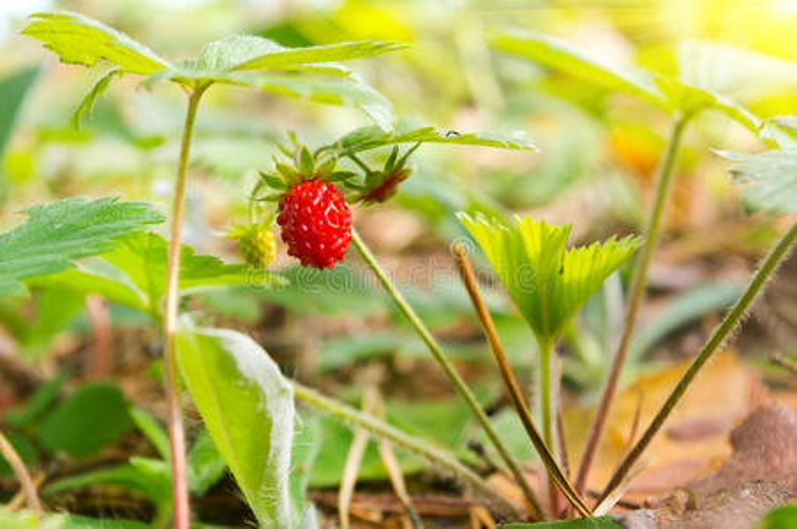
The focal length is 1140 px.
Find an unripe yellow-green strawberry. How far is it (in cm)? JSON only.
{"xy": [254, 244], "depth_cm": 19.6}
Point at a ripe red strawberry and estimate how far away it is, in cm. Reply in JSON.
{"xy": [314, 223], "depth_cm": 18.6}
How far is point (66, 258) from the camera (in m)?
0.179
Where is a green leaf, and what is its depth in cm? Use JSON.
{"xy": [148, 274], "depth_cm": 20.6}
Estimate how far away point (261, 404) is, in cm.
17.5
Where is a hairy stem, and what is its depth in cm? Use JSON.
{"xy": [635, 298], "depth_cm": 22.7}
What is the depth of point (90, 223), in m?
0.188
